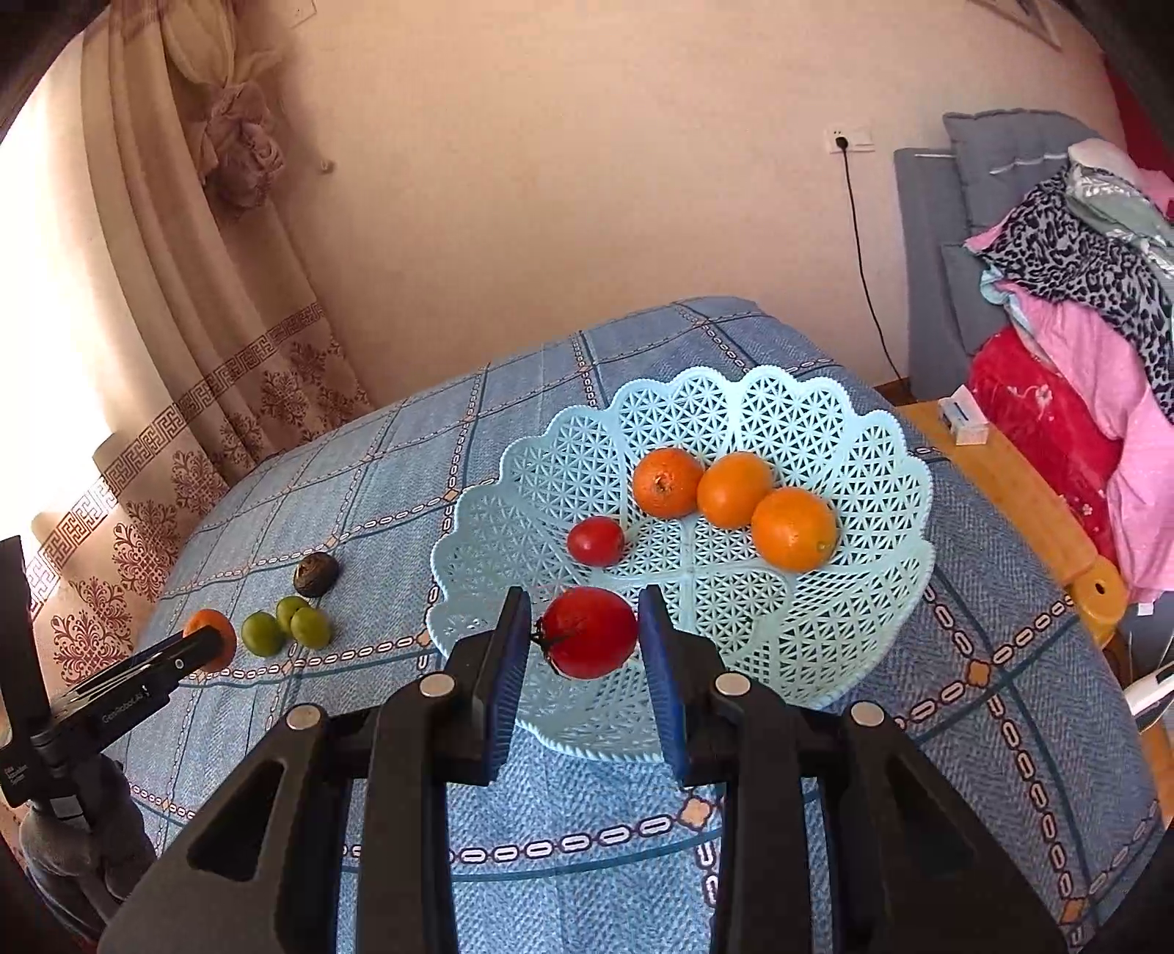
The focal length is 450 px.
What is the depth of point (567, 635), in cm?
11.1
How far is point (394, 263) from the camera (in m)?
1.002
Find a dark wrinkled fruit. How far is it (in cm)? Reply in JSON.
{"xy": [315, 574], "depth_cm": 29.7}
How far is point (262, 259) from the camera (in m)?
0.821
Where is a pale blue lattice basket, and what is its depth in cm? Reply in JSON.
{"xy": [808, 634], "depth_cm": 15.3}
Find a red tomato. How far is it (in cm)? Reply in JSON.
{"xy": [596, 538], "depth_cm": 22.3}
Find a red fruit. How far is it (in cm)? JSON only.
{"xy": [588, 627], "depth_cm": 11.2}
